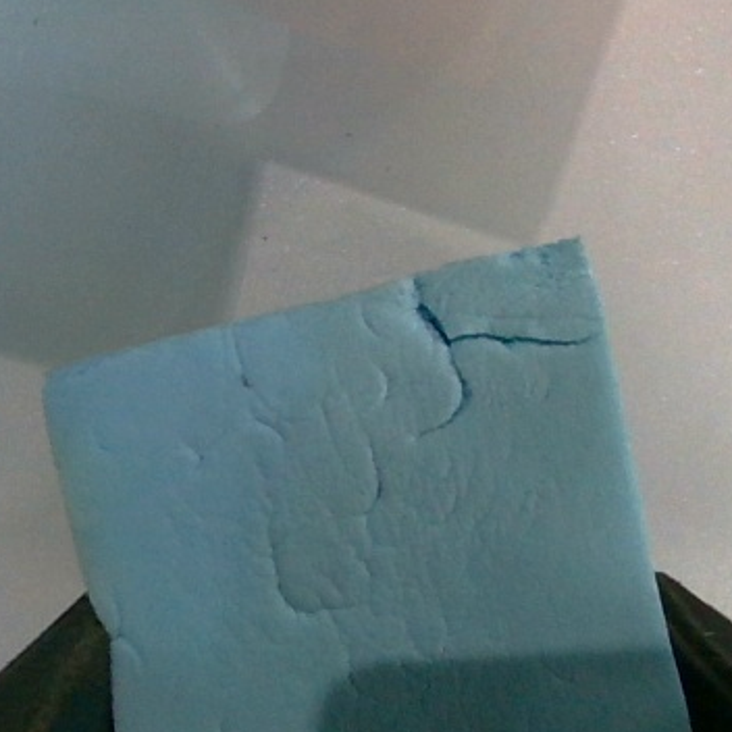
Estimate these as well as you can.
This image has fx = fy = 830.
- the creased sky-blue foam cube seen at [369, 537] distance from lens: 88 millimeters
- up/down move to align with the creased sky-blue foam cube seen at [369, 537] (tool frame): 15 millimeters up
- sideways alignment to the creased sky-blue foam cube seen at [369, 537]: 2 millimeters left
